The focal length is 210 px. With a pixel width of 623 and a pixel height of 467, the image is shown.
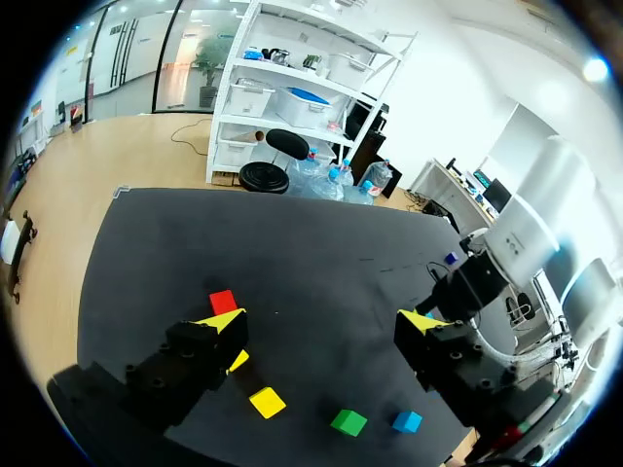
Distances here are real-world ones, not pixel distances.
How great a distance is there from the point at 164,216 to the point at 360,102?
6.486 feet

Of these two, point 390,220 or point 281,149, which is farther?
point 281,149

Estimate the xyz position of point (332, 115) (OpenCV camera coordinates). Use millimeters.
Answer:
(110, -1179, 1715)

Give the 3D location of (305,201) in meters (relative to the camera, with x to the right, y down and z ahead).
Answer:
(-0.037, -0.084, 0.470)

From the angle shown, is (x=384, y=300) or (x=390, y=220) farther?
(x=390, y=220)

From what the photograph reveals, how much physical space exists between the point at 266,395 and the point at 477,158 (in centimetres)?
380.3

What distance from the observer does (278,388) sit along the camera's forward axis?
0.203 metres

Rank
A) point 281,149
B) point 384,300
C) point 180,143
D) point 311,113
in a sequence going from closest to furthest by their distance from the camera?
point 384,300, point 281,149, point 311,113, point 180,143

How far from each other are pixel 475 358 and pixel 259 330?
0.255 m

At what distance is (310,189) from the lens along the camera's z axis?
1289 mm

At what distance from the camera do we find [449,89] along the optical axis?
1.669 meters

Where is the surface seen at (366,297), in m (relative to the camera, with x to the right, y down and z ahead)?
(0.083, 0.108, 0.357)

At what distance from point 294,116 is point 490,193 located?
2498 mm

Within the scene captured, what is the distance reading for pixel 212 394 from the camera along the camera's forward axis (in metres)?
0.164

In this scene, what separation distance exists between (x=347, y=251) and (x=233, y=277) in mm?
231

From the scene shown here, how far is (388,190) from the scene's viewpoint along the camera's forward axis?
2271 millimetres

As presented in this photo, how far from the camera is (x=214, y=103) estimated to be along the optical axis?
2.120m

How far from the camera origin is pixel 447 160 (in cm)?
246.5

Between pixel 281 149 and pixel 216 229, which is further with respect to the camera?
pixel 281 149

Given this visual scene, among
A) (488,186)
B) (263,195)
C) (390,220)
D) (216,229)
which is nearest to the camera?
(216,229)

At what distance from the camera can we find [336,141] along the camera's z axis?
1.483m

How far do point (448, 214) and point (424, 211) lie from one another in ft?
1.617

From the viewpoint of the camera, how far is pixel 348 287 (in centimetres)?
35.7
